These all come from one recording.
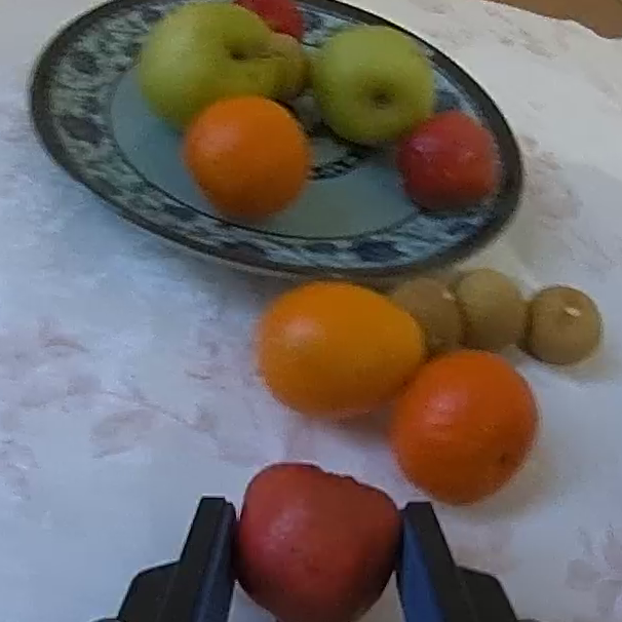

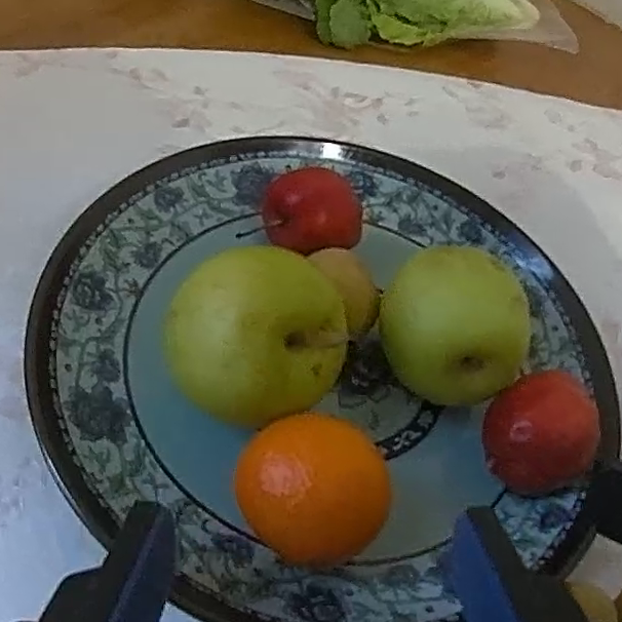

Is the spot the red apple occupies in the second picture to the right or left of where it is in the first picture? right
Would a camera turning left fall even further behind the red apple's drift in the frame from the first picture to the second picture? yes
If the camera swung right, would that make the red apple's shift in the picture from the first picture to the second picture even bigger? no
